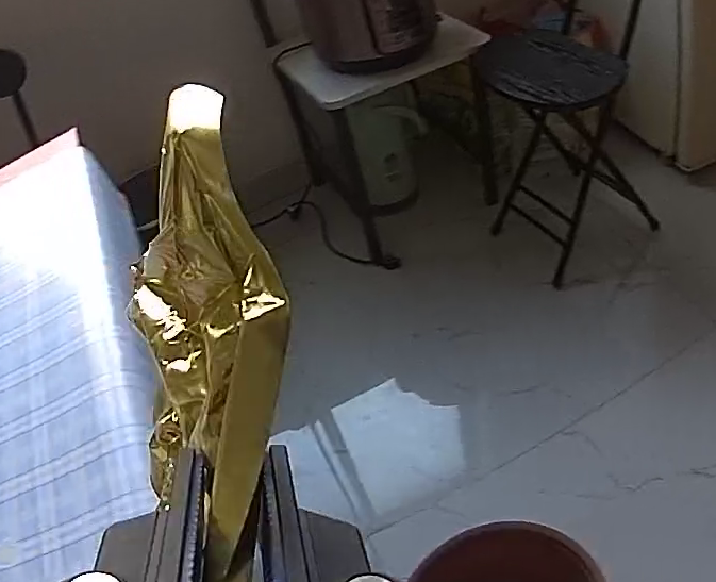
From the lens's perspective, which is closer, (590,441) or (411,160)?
(590,441)

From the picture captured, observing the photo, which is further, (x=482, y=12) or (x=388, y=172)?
(x=482, y=12)

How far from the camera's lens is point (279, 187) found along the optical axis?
66.96 inches

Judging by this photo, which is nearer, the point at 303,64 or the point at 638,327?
the point at 638,327

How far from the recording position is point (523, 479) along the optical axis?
41.64 inches

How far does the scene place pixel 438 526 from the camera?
3.380 feet

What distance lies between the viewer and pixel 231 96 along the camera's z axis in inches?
59.82

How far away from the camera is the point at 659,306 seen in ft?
4.041

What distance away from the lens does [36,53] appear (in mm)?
1234

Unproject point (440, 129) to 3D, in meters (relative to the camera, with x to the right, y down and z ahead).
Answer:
(0.223, -0.413, 1.657)

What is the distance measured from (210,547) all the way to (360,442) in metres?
1.110

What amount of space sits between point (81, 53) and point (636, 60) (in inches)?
50.86

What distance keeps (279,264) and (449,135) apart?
21.29 inches

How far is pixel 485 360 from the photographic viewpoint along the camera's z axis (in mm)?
1243

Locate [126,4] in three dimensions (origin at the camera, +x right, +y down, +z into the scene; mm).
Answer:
(-482, -631, 1268)

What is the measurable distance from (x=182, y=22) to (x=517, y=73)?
74.7 centimetres

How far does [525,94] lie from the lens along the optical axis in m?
1.073

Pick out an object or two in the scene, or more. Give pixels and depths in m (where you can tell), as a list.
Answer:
- crumpled gold foil wrapper [215, 334]
- round brown stool [513, 574]: 0.783 m
